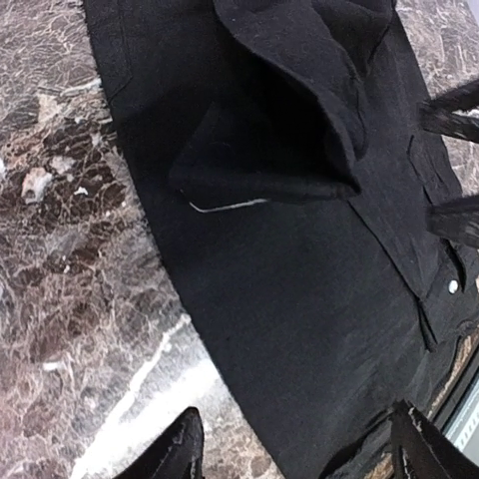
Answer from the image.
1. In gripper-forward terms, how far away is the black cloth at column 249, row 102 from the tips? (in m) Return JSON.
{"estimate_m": 0.131}
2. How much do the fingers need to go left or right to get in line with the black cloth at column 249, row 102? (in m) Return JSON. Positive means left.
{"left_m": 0.026}
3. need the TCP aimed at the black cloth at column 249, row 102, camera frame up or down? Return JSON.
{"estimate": "up"}
